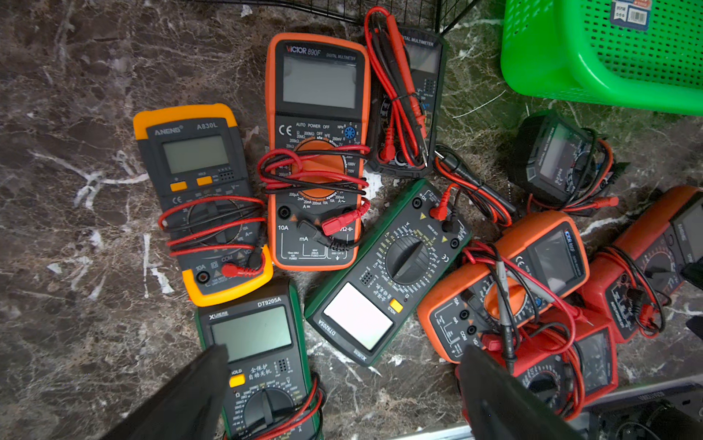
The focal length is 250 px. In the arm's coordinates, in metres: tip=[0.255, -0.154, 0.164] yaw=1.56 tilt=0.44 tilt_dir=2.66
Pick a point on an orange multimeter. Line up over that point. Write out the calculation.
Orange multimeter: pixel (318, 70)
Where the gripper would land: (314, 272)
Gap right in the picture ≈ 0.003 m
Gap up in the picture ≈ 0.149 m
Picture right, in the arm's axes = (cos(yaw), sin(yaw)) = (cos(1.56), sin(1.56)) = (0.011, 1.000)
Picture up, in the arm's axes = (-sin(yaw), cos(yaw)) = (-1.000, 0.011)
Move = gap right × picture right + gap up × picture up = 0.003 × (0.011, 1.000) + 0.149 × (-1.000, 0.011) = (-0.149, 0.005) m
Target = tip + move = (0.255, -0.154) + (-0.149, 0.005) = (0.106, -0.149) m
Distance to move = √((-0.149)² + 0.005²) = 0.149 m
Lined up before the move (within 0.02 m)? 0.149 ≥ 0.02, so no
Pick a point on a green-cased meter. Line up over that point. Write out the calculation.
Green-cased meter: pixel (255, 324)
Where the gripper would land: (314, 272)
Gap right in the picture ≈ -0.051 m
Gap up in the picture ≈ -0.045 m
Picture right, in the arm's axes = (cos(yaw), sin(yaw)) = (cos(1.56), sin(1.56)) = (0.011, 1.000)
Picture up, in the arm's axes = (-sin(yaw), cos(yaw)) = (-1.000, 0.011)
Move = gap right × picture right + gap up × picture up = -0.051 × (0.011, 1.000) + (-0.045) × (-1.000, 0.011) = (0.044, -0.051) m
Target = tip + move = (0.255, -0.154) + (0.044, -0.051) = (0.299, -0.205) m
Distance to move = √(0.044² + (-0.051)²) = 0.067 m
Lined up before the move (within 0.02 m)? 0.067 ≥ 0.02, so no
